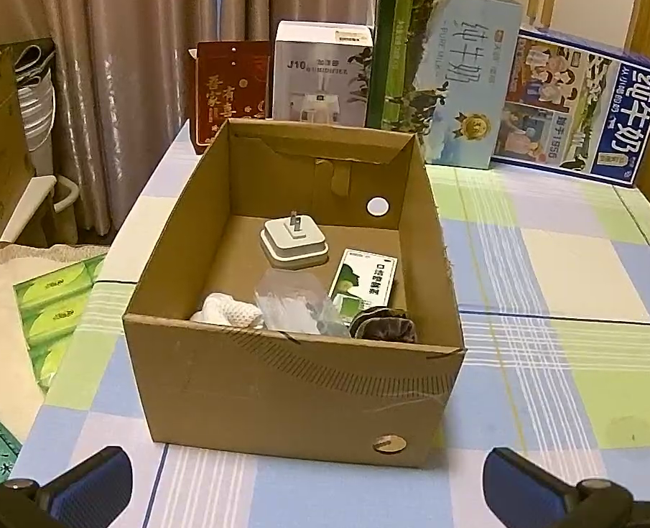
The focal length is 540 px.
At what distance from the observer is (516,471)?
0.112 m

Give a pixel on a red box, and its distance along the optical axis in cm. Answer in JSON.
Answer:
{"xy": [230, 88], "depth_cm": 74.2}

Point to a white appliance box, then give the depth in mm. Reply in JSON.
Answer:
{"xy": [320, 75], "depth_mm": 725}

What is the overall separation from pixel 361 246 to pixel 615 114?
0.518 m

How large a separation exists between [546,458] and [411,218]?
11.14 inches

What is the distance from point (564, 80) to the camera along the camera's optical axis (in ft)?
2.477

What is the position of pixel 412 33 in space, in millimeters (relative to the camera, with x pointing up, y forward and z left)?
(320, 687, -121)

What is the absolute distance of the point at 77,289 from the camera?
2.603 feet

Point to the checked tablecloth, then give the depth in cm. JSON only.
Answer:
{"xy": [573, 325], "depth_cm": 54.5}

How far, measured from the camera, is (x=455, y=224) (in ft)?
2.246

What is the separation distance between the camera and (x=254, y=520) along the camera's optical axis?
0.345 m

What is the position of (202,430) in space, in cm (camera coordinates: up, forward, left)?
(-12.2, 37.4, 9.1)

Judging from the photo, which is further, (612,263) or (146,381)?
(612,263)

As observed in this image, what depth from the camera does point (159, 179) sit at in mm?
726

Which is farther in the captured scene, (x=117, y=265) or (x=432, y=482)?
(x=117, y=265)

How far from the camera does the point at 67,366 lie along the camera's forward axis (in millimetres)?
443

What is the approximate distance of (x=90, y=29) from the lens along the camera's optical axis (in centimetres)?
150.8

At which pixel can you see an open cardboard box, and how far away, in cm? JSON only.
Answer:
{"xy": [301, 394], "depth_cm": 34.3}

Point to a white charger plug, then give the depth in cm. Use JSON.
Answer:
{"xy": [293, 240], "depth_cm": 57.5}

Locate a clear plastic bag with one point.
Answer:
[293, 312]

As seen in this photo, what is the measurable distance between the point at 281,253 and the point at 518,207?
0.375 metres

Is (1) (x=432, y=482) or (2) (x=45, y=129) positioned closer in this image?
(1) (x=432, y=482)

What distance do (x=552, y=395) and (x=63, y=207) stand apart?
5.207ft
